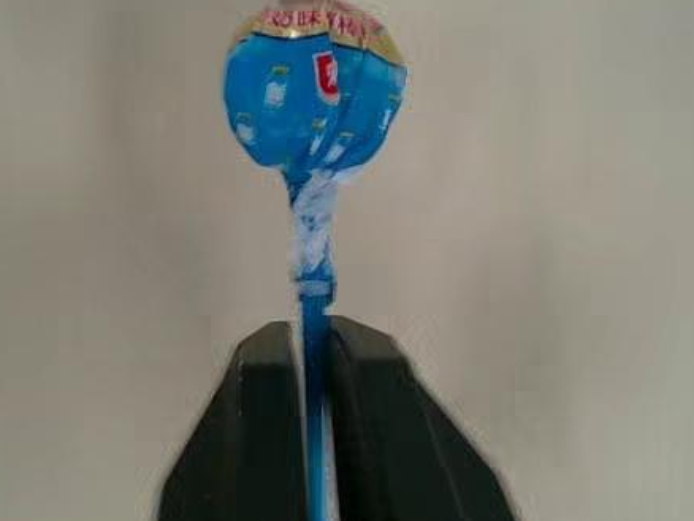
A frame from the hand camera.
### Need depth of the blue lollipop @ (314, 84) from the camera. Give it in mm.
91

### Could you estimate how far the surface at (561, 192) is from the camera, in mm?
146

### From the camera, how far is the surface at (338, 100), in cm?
9.2

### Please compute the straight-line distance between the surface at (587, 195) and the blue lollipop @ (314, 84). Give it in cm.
8.1

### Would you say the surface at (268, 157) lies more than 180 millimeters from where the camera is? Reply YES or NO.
NO

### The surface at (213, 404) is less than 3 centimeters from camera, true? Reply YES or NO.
NO

